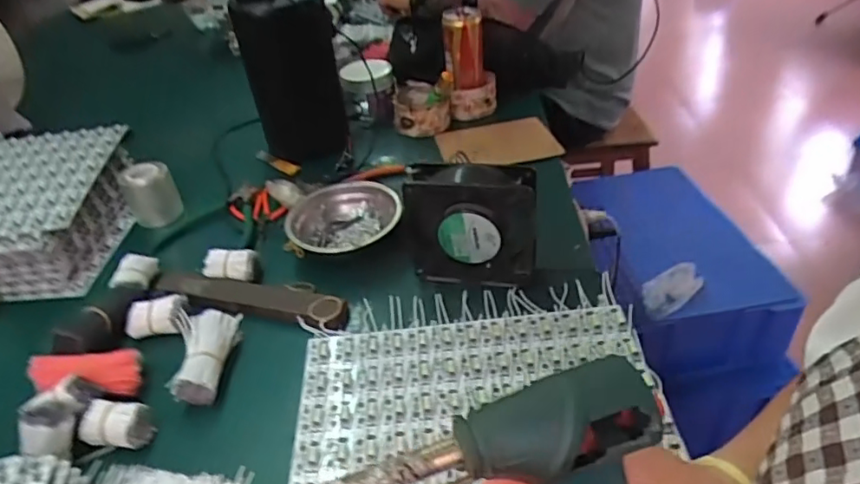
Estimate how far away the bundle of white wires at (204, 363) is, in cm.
50.4
